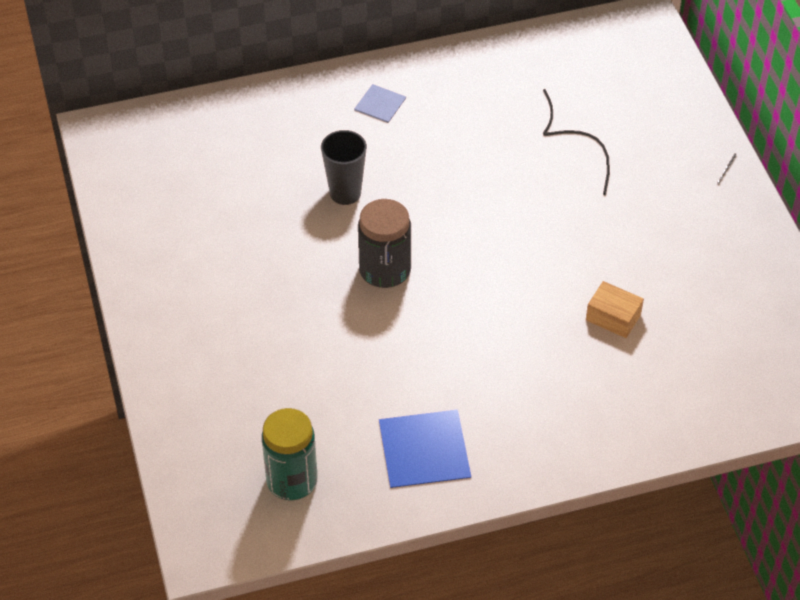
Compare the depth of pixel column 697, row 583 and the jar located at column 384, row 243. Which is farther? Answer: pixel column 697, row 583
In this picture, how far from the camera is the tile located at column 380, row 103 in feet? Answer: 9.0
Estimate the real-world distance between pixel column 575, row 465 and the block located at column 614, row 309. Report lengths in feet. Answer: 0.8
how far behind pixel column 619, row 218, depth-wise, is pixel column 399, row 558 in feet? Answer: 2.1
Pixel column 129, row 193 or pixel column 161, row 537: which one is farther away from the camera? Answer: pixel column 129, row 193
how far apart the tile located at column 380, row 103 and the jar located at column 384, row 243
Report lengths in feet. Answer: 1.2
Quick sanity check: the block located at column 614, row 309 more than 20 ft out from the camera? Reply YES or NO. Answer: NO
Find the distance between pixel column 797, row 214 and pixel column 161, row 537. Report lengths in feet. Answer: 3.5
